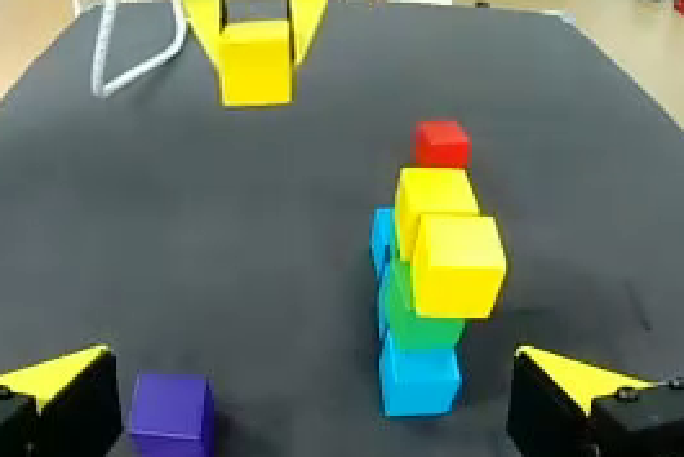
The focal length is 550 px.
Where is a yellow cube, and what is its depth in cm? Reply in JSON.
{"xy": [458, 249], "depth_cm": 19.8}
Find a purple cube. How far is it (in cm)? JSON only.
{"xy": [171, 422], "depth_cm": 19.1}
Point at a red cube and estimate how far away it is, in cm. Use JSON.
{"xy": [440, 143], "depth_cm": 37.5}
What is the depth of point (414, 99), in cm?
48.8
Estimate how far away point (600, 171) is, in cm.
40.5
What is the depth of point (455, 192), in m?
0.23
